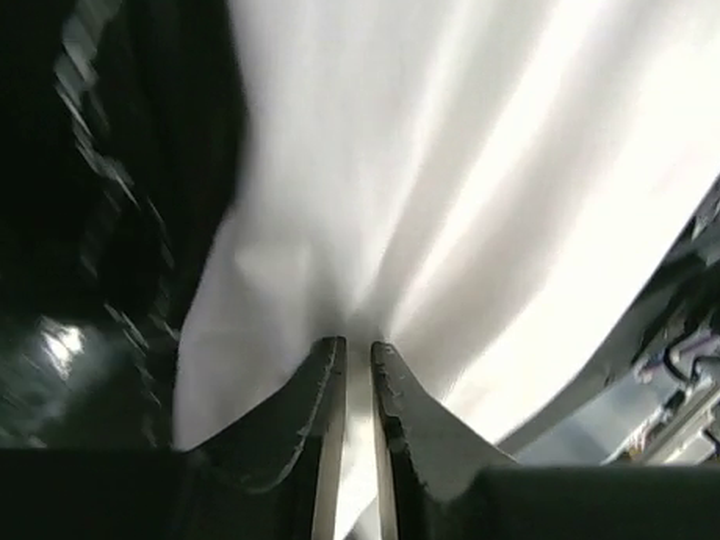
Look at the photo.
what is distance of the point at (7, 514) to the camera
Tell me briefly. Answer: Somewhere near 0.031 meters.
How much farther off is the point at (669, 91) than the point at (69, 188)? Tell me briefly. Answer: The point at (669, 91) is farther by 0.107 meters.
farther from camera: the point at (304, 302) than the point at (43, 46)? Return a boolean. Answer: true
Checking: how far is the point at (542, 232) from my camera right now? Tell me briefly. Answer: The point at (542, 232) sits about 0.190 meters away.
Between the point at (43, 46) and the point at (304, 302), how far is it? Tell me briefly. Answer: It comes to 0.075 meters.
